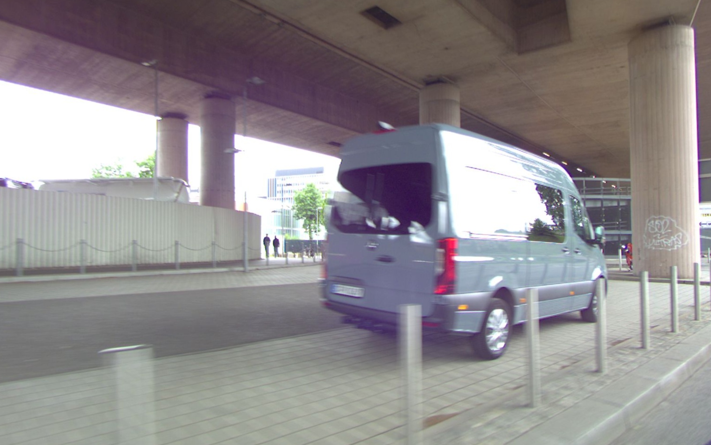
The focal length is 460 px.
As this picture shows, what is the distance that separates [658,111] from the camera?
56.0 feet

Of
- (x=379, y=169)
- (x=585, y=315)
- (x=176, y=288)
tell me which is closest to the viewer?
(x=379, y=169)

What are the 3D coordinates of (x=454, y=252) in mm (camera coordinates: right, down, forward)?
(1006, 304, 4855)

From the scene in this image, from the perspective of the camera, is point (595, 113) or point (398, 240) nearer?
point (398, 240)

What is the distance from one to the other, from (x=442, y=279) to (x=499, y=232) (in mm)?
1114

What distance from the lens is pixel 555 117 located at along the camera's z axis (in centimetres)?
3081

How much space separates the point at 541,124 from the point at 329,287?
3024 cm

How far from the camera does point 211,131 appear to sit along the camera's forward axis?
24.4 m

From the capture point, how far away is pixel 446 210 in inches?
191

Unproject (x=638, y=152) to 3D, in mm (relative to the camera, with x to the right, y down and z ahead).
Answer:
(10328, -2468, 17772)

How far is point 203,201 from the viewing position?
960 inches

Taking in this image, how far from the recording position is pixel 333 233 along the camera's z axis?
5.92m

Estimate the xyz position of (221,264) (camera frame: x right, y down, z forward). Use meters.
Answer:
(-5.55, 1.66, 18.86)

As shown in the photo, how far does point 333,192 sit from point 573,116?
28759 millimetres

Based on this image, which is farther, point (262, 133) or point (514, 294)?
point (262, 133)

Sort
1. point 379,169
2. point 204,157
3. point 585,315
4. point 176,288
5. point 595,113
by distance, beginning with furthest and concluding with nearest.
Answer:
point 595,113 > point 204,157 > point 176,288 > point 585,315 > point 379,169

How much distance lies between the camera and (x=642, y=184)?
689 inches

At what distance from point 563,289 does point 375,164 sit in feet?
11.5

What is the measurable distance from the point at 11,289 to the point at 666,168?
19.8 meters

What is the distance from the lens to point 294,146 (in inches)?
1477

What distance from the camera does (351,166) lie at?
5.80 meters

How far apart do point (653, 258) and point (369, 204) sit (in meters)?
15.7

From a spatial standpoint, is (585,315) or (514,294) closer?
(514,294)
